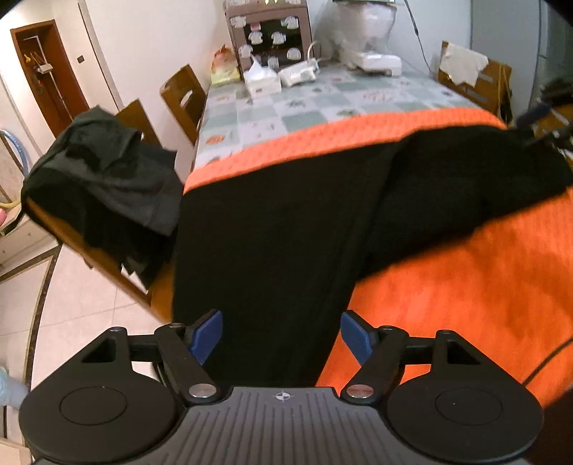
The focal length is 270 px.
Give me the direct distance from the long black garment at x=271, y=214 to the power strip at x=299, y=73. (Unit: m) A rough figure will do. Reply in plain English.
Straight-line distance, the long black garment at x=271, y=214 to the power strip at x=299, y=73: 0.62 meters.
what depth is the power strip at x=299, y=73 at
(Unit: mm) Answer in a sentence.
Along the camera's viewing axis, the power strip at x=299, y=73 is 700 millimeters out.
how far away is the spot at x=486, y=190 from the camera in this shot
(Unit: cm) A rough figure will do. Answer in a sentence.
The spot at x=486, y=190 lies at roughly 31 centimeters from the camera.
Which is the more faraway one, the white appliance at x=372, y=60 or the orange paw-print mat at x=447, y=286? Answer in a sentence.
Checking the white appliance at x=372, y=60 against the orange paw-print mat at x=447, y=286, the farther from the camera turns out to be the white appliance.
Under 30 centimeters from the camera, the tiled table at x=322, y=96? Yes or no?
no
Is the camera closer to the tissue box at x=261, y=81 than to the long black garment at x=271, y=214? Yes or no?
no
